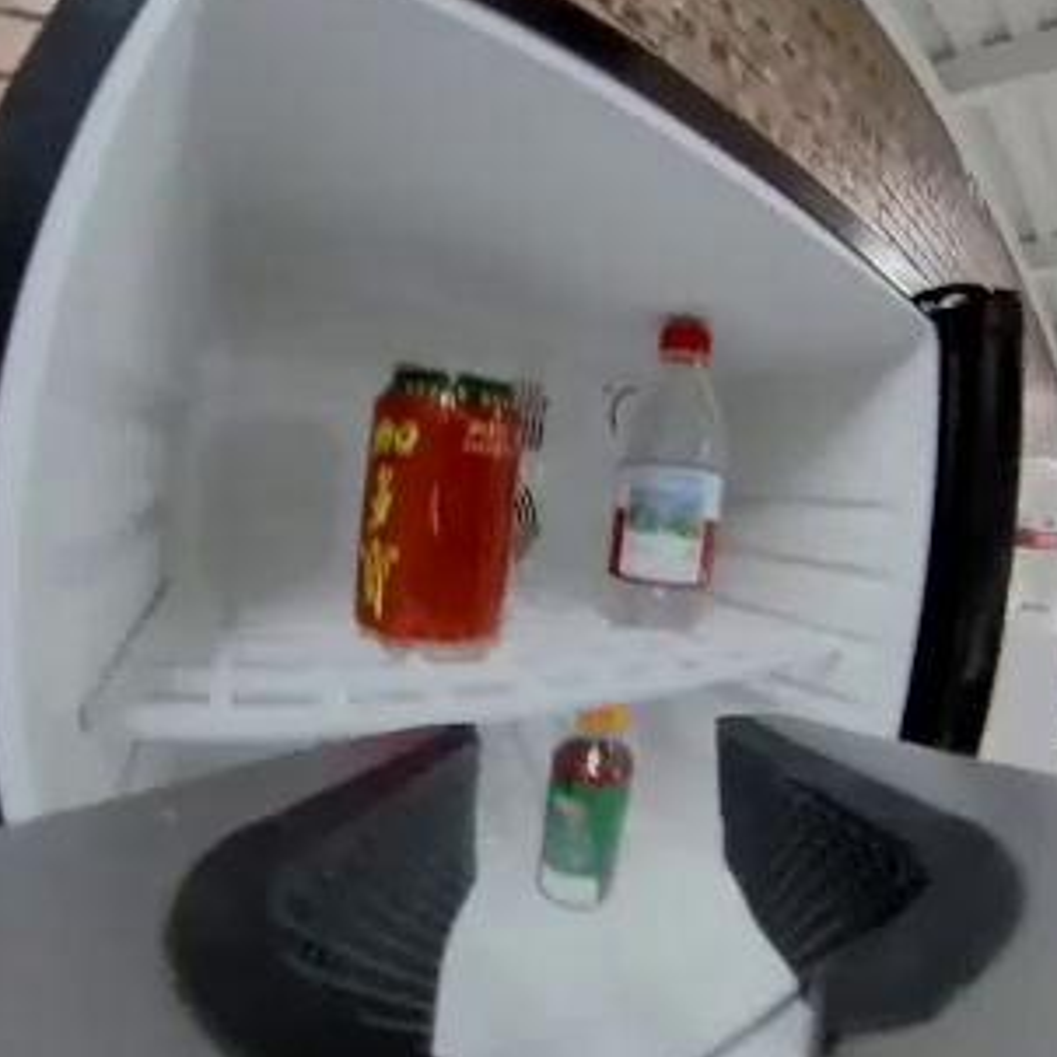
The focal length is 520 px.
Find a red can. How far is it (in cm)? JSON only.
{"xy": [439, 505], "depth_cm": 20.0}
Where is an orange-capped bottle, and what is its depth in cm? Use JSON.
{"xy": [586, 810], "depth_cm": 29.3}
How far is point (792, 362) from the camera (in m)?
0.348
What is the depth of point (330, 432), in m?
0.287
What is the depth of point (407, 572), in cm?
19.9
